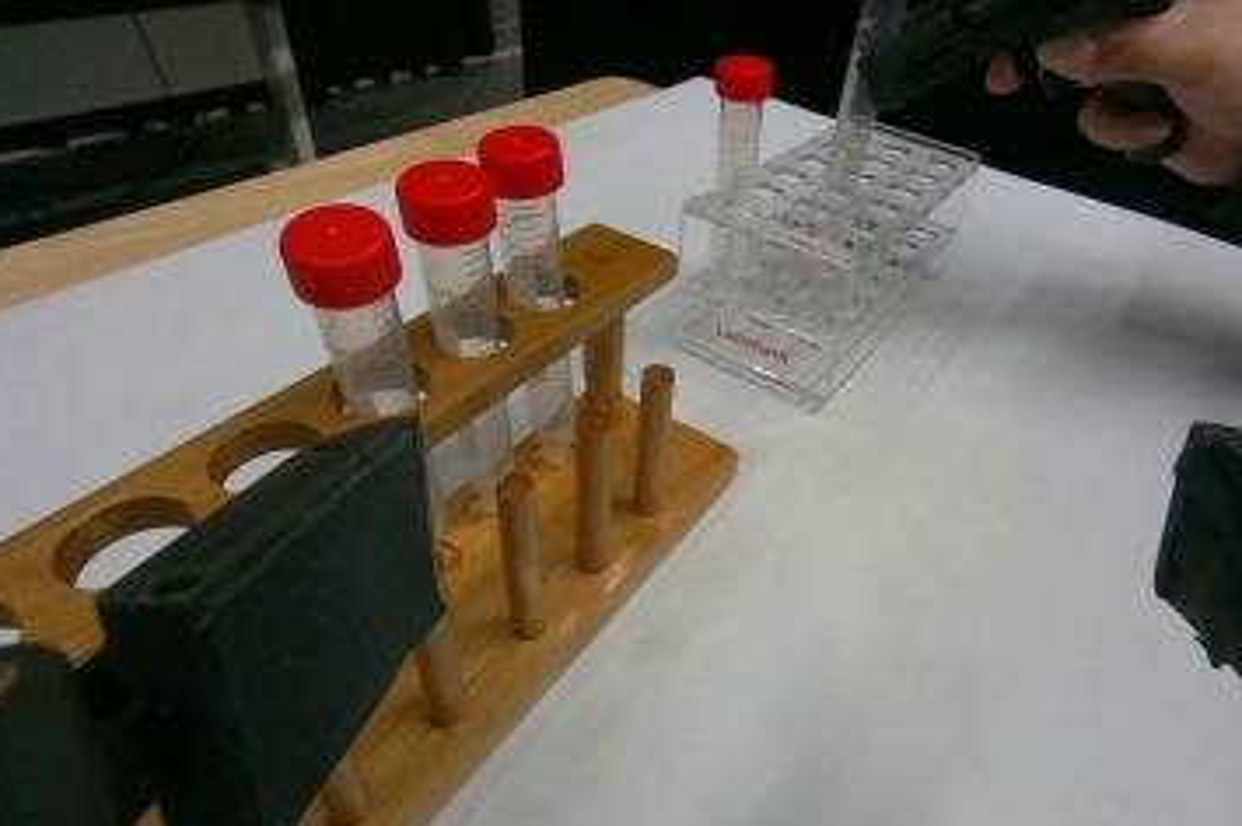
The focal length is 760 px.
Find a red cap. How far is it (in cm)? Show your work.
Position in the image: (341, 257)
Edge pixels: (288, 274), (394, 238)
Span in the image = sqrt((394 - 288)**2 + (274 - 238)**2) = 112 px
Real span ~ 2.0 cm
Depth = focal length * real span / span in the image = 760 * 2.0 / 112 = 13.6 cm
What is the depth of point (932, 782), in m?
0.21
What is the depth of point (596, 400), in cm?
27.7
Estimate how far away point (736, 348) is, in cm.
34.1
